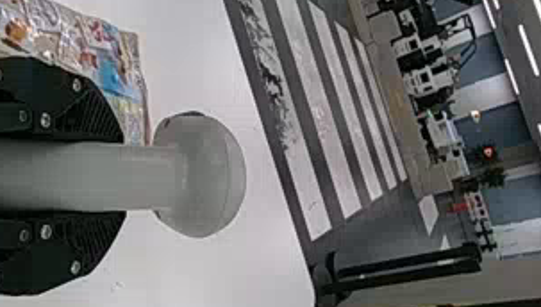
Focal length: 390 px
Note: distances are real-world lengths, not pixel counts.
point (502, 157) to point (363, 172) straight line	1063 centimetres
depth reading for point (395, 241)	440 centimetres
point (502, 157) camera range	1262 centimetres
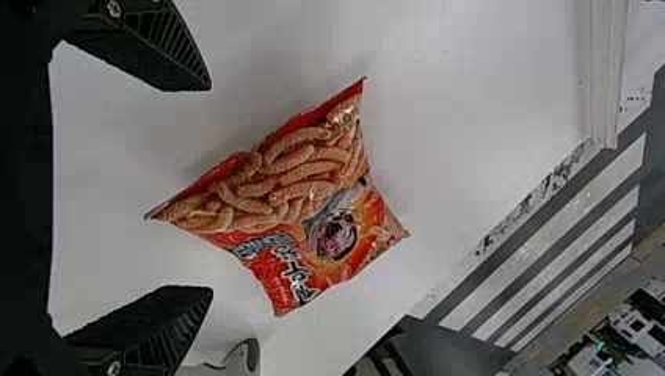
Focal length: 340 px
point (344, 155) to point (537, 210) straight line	272 centimetres
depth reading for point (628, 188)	321 centimetres
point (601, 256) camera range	426 centimetres
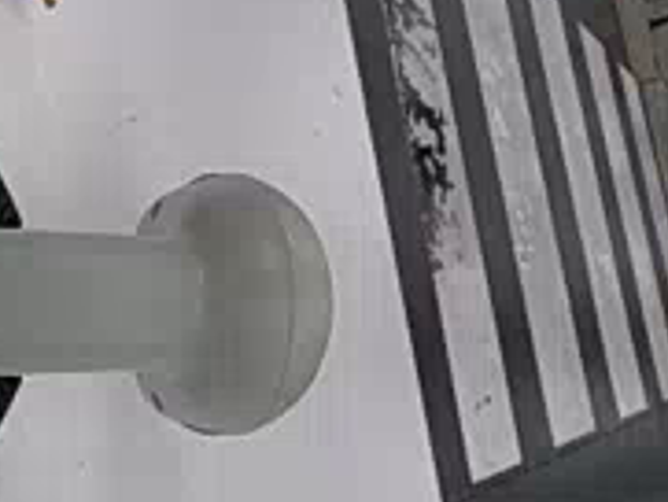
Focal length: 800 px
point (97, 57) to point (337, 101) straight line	19 centimetres
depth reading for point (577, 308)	355 centimetres
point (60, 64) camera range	31 centimetres
